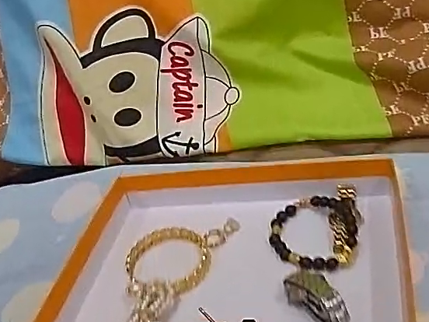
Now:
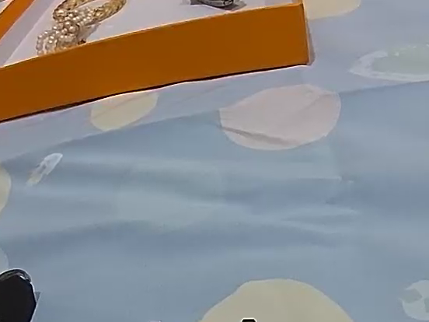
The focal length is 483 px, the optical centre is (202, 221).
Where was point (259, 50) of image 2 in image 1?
out of view
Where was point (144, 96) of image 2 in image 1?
out of view
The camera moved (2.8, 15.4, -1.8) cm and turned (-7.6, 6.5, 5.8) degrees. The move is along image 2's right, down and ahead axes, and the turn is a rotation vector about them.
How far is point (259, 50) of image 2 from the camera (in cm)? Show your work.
Match in image 1: out of view, so can't triangulate
Estimated depth ~ 21.6 cm
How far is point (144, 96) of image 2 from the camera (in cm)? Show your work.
Match in image 1: out of view, so can't triangulate
Estimated depth ~ 23.1 cm
